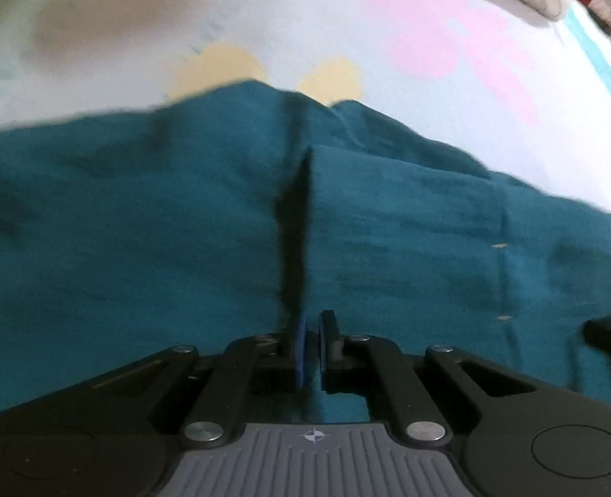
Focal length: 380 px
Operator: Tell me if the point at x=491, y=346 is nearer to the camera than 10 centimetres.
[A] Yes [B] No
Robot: B
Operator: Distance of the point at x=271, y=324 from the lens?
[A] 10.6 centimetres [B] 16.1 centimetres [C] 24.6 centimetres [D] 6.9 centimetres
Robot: B
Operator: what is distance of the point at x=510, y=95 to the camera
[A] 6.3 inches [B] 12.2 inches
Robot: B
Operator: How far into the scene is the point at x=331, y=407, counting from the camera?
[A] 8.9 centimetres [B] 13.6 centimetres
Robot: B
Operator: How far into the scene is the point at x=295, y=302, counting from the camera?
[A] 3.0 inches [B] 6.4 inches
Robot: B
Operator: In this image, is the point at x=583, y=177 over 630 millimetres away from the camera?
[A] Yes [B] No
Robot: B
